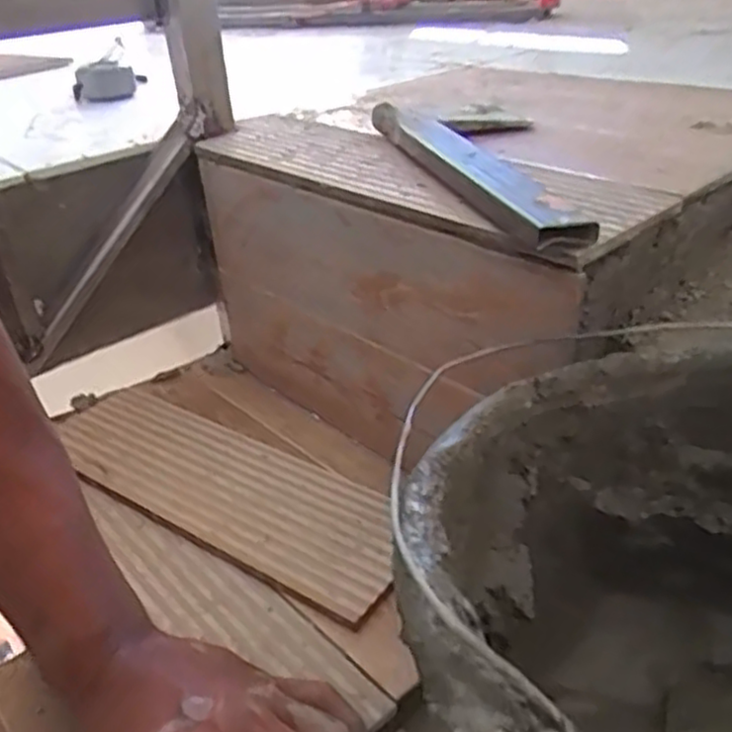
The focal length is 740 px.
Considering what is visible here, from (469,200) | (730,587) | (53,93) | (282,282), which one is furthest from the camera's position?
(53,93)

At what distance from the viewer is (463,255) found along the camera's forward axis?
0.41 m

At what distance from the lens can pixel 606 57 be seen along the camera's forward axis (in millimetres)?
850

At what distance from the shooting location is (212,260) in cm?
68.0

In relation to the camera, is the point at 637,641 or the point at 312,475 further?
the point at 312,475

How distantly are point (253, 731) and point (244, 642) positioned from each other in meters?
0.10

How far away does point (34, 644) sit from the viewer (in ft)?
1.13

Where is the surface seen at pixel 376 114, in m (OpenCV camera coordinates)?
(0.008, -0.191, 0.559)

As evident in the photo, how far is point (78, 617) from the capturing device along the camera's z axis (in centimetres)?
34.1

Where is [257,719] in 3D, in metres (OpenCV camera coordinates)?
(-0.048, 0.158, 0.331)

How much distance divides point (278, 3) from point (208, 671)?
1.34m

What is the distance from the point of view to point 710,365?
341 mm

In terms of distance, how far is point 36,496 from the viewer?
33.6cm

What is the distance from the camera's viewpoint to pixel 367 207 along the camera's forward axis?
46.3 centimetres

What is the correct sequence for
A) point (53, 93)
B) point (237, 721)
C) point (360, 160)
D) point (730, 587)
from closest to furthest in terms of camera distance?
point (237, 721)
point (730, 587)
point (360, 160)
point (53, 93)

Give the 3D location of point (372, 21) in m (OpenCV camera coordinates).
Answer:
(0.011, -0.574, 1.229)

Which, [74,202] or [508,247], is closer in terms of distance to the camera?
[508,247]

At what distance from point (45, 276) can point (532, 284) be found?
1.303ft

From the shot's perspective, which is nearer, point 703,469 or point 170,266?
point 703,469

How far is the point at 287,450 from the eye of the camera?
57.5 cm

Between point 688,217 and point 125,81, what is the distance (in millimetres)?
624

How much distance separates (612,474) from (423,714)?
16.3 cm

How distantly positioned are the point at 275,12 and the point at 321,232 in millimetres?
1033
